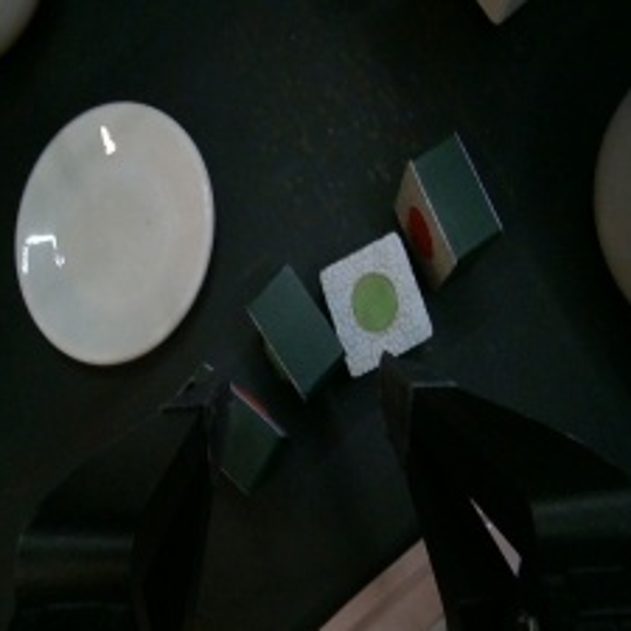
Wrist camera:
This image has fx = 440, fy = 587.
(1) From where this photo was taken, how far away is the white round disc near <119, 236>? Answer in a sentence.
Solution: The image puts the white round disc near <119, 236> at a depth of 8.4 inches.
(2) To pick up the white round disc near <119, 236>, how wide is it across? Answer in a sentence.
Solution: The span of the white round disc near <119, 236> from edge to edge is 3.9 inches.
